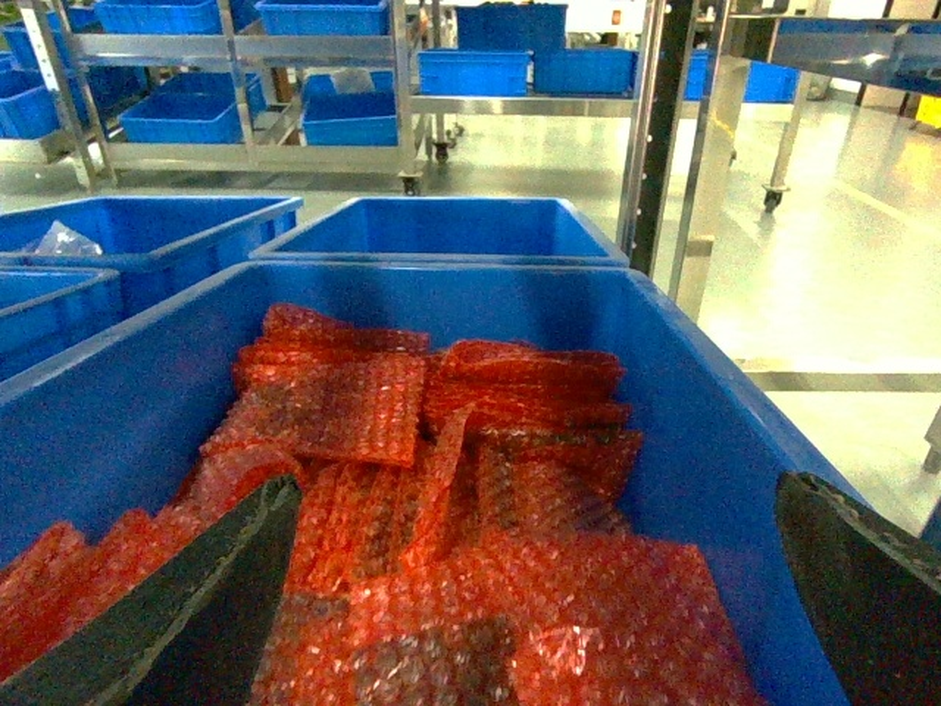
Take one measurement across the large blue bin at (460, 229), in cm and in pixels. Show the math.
Actual span ~ 34.9 cm
Opposite edges: (299, 227), (602, 232)
Span in pixels = sqrt((602 - 299)**2 + (232 - 227)**2) = 303 px
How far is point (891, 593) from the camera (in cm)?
7.6
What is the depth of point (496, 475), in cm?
38.6
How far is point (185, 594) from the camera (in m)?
0.070
